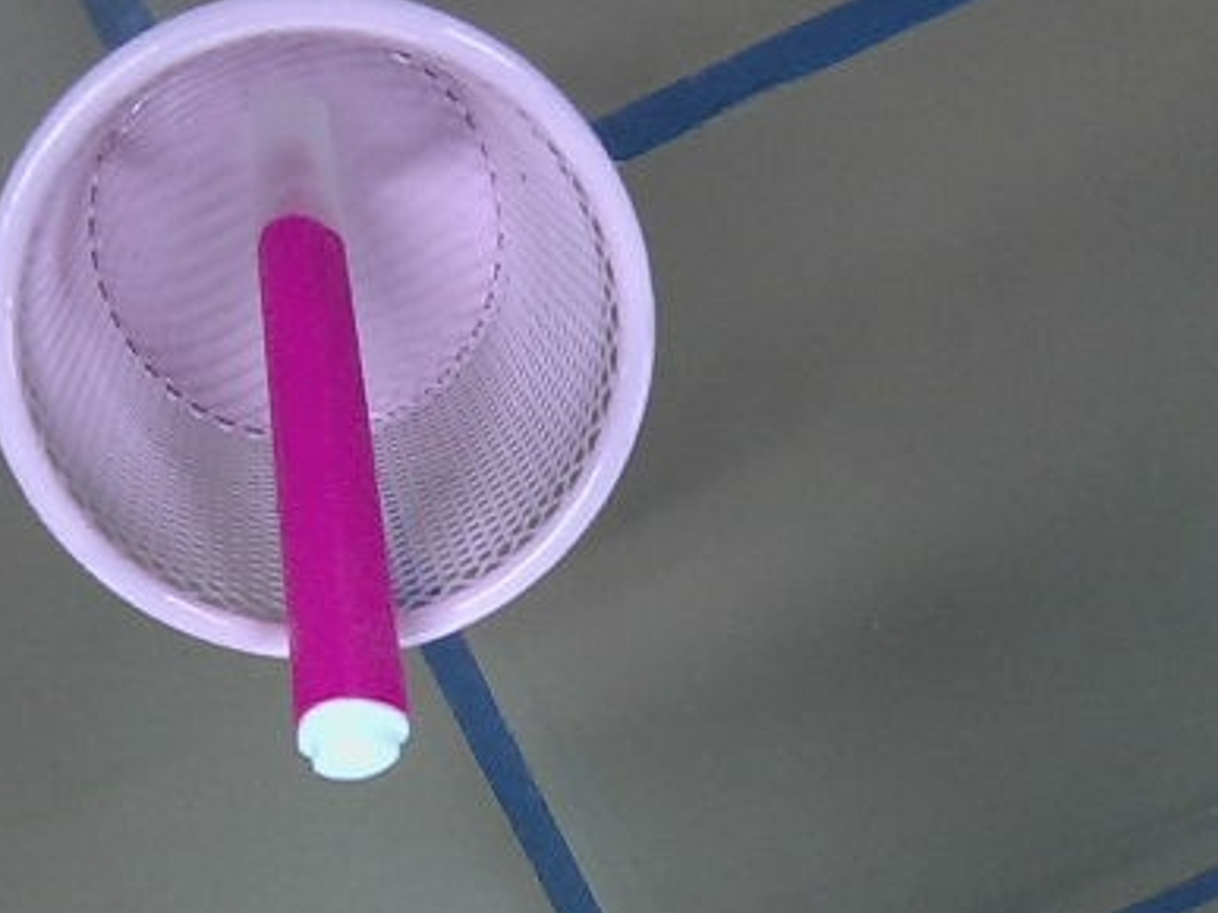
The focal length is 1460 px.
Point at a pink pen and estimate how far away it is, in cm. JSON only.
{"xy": [354, 722], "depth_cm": 18.1}
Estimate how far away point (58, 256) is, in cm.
22.5
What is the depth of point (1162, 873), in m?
0.385
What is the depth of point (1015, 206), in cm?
30.3
